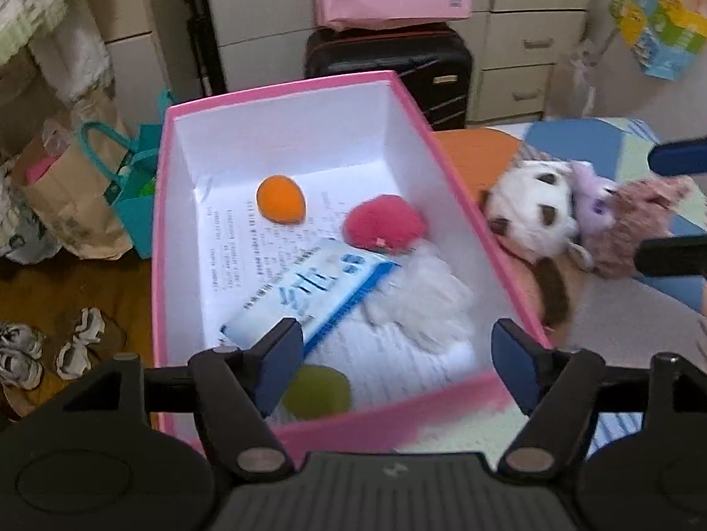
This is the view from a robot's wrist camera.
> Sharing only one half of the picture, left or right, which half would mostly show the panda plush at x=535, y=210?
A) left
B) right
B
> If the orange ball at x=280, y=201 had been mistakenly moved to exactly where the panda plush at x=535, y=210 is, which way would it need to go back in the image, right or left?
A) left
B) right
A
> Name the side of the purple plush at x=593, y=198 where the blue-and-white tissue pack isn't, left or right.
A) right
B) left
A
> From the camera's view, which side of the fluffy pink ball at x=385, y=225 faces away from the purple plush at x=593, y=198, left or right, so a sideways reach there won't hit the purple plush at x=593, y=198?
A) right
B) left
B
